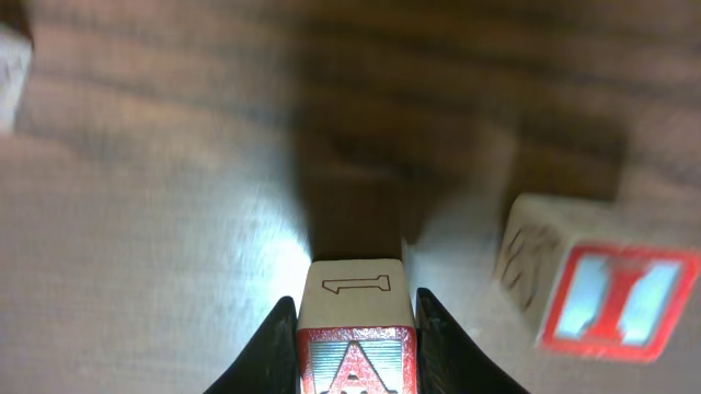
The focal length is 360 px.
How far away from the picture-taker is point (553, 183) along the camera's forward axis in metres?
0.103

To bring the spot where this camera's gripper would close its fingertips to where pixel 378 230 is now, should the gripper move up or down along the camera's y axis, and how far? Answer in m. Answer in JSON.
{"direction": "up", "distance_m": 0.024}

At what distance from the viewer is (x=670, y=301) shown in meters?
0.080

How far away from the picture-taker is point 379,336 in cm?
8.1

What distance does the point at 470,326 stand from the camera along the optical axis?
0.119 m

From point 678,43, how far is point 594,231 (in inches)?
2.14

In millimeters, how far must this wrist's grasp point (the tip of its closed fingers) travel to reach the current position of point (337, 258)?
24

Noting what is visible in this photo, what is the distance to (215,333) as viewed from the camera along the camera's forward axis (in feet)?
0.413

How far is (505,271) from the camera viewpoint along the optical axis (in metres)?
0.105

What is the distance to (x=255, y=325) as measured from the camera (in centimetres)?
12.4

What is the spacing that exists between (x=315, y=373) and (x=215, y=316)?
56mm

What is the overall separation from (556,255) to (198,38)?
0.105 metres

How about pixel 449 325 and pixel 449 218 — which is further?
pixel 449 218

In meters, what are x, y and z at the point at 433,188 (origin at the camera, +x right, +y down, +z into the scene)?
(0.025, -0.002, 0.105)

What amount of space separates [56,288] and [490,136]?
15.2 centimetres

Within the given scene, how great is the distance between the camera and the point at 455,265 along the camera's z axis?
0.370 ft

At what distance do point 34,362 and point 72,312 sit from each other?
1.22 inches

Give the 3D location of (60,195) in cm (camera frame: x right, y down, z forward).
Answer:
(-9.1, 0.0, 11.2)

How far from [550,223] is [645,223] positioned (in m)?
0.043

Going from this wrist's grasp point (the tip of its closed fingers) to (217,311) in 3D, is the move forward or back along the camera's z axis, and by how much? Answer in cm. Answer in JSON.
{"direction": "forward", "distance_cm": 2.8}

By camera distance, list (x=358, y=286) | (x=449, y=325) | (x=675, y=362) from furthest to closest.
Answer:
(x=675, y=362) > (x=358, y=286) > (x=449, y=325)

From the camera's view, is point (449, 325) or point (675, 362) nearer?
point (449, 325)

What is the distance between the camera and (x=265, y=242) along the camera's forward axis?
0.114m

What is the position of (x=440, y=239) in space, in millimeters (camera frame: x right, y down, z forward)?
(29, 14, 110)

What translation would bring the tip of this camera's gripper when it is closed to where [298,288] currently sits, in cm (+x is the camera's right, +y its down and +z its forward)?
(-1.6, -0.4, 2.3)

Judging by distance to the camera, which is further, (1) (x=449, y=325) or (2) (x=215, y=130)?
(2) (x=215, y=130)

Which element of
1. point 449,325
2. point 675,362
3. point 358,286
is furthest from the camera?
point 675,362
